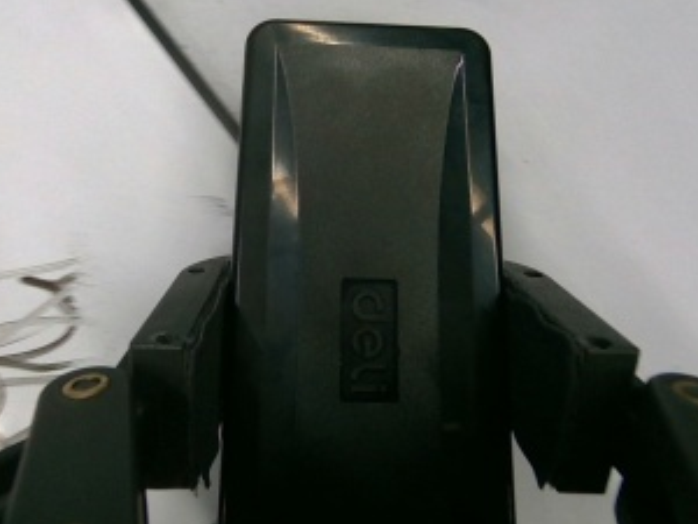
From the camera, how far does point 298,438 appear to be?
0.242 feet

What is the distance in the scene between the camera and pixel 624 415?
0.223 ft

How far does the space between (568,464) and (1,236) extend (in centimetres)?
11.6

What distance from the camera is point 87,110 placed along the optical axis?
4.54 inches

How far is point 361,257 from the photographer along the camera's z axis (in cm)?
7.9

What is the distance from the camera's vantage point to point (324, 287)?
7.8 centimetres

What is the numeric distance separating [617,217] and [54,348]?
15.0 cm

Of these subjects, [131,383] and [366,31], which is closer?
[131,383]

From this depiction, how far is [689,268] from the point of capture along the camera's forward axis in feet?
0.500

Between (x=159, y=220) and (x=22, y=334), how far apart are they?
0.038m

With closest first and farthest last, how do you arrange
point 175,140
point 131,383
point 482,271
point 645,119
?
point 131,383 < point 482,271 < point 175,140 < point 645,119

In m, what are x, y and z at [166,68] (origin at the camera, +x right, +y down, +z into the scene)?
(-0.046, -0.048, 0.122)

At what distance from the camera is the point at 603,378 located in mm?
66

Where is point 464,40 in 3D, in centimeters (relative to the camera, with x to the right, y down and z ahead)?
(2.0, -3.8, 8.8)

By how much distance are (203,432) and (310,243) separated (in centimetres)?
3.2

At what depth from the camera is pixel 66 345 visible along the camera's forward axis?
0.342 ft

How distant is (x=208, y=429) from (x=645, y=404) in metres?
0.056

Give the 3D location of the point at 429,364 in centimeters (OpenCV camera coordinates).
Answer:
(1.2, 1.5, 7.7)

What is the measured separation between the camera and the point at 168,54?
123mm

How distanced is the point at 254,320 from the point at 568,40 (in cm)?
13.9

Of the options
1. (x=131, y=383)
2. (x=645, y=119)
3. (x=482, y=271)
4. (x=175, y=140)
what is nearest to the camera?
(x=131, y=383)

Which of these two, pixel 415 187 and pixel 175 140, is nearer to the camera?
pixel 415 187
